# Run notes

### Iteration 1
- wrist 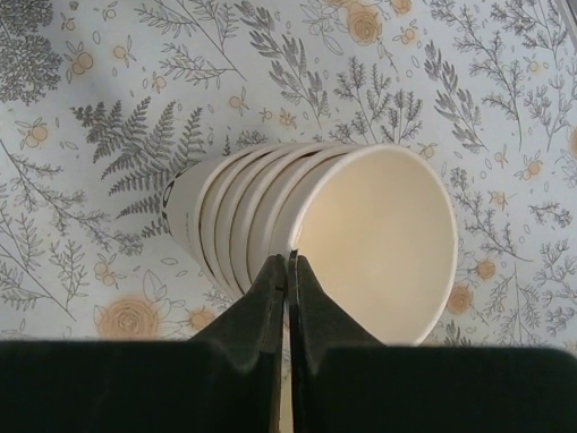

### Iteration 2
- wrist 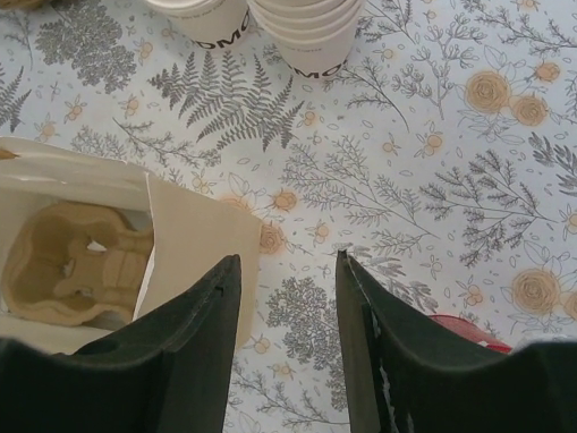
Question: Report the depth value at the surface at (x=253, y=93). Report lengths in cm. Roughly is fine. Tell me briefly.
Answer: Its depth is about 43 cm.

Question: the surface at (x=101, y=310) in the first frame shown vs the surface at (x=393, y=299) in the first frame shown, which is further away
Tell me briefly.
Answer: The surface at (x=101, y=310) in the first frame shown is the more distant one.

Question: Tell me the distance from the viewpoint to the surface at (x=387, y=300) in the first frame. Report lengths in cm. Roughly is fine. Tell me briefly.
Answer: Its depth is about 20 cm.

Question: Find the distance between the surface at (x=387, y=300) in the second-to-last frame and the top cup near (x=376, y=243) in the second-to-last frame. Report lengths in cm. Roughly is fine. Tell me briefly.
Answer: ~3 cm

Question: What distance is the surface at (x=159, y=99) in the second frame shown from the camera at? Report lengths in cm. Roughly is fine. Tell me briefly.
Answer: 44 cm, roughly.

